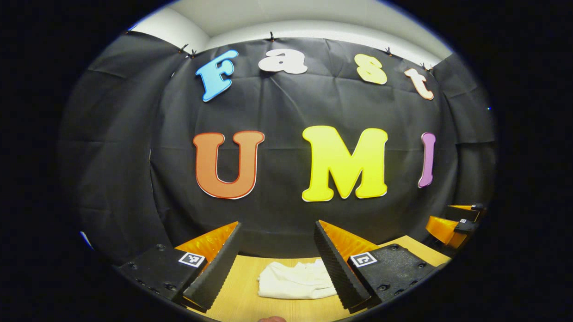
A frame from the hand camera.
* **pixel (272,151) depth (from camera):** 523 mm
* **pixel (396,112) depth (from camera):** 518 mm
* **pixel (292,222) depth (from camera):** 500 mm
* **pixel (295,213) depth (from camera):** 501 mm
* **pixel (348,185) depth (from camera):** 493 mm
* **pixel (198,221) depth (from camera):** 508 mm
